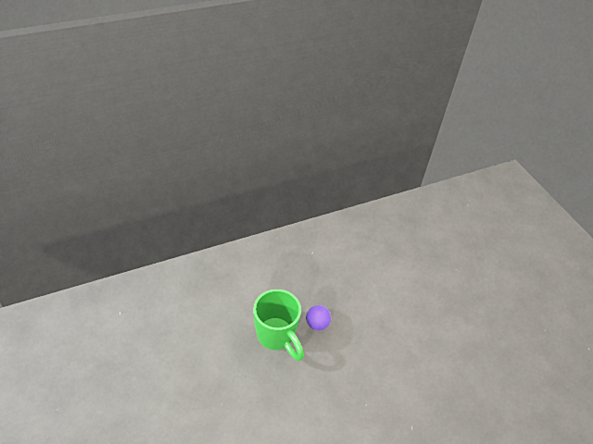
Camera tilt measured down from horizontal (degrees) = 49
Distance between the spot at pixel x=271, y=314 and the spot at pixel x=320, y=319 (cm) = 8.5
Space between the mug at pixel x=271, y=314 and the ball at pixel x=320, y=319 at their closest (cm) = 2.0
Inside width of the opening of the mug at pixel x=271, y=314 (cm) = 6.8
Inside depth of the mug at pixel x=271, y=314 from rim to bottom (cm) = 7.2
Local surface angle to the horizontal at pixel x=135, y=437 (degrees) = 0
